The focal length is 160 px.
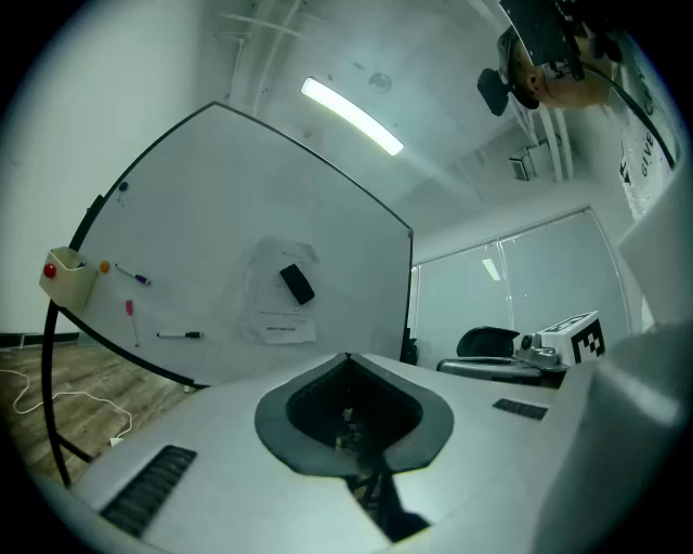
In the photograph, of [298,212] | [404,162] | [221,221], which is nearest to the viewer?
[221,221]

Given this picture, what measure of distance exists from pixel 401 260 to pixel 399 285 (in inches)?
5.78

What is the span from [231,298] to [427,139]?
233.5cm

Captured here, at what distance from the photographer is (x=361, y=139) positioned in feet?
6.367

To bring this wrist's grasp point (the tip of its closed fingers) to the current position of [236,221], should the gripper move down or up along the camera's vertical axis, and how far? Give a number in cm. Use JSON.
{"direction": "up", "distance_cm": 22.6}

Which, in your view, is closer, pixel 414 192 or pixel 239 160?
pixel 239 160

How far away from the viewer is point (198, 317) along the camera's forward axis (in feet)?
1.088

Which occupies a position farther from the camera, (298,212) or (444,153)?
(444,153)

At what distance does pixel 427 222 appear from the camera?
6.812 feet

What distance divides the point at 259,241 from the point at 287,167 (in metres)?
0.347

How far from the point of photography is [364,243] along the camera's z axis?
71.5cm

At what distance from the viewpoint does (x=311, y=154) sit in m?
0.637

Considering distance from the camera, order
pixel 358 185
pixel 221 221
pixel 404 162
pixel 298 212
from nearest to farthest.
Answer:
pixel 221 221, pixel 298 212, pixel 358 185, pixel 404 162

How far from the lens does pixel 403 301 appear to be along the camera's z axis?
2.632 feet

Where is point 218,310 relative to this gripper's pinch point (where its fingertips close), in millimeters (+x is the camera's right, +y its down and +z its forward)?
(-341, 29, 254)

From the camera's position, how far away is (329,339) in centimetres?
53.4

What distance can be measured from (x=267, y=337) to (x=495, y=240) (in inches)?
83.42

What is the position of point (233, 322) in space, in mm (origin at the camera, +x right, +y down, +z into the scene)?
(-297, 119, 379)

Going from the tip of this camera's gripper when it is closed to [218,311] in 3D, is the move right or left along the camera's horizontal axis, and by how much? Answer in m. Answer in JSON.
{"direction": "left", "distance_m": 0.341}

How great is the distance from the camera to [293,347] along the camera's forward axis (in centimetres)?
46.0

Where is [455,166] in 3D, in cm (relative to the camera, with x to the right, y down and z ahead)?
(141.0, -144.4, 161.7)

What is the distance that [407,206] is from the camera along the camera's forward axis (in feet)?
7.431

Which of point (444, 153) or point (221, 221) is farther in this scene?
point (444, 153)

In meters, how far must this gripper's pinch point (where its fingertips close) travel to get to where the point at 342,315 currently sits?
0.478

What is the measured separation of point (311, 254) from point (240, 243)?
0.227 meters

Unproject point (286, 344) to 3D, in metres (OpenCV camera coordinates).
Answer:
(-0.173, 0.196, 0.449)

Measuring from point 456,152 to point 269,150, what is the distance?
216.2cm
